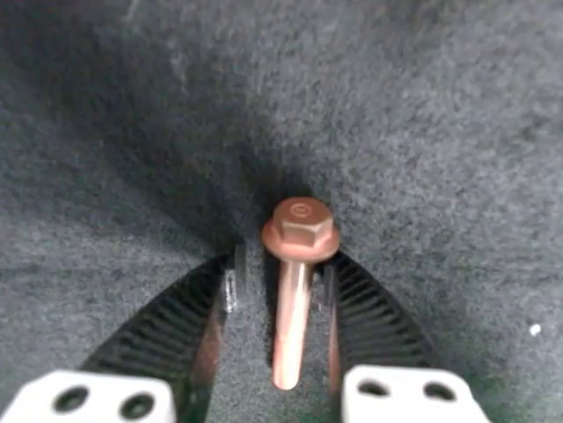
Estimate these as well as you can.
does the surface at x=98, y=234 sit closer to the lens than the surface at x=417, y=363 does
(yes/no) no
Please compare the surface at x=507, y=89 and the surface at x=446, y=241 and say which is nearer to the camera. the surface at x=507, y=89
Quick one: depth of the surface at x=206, y=48? Write numbers in words. nine centimetres
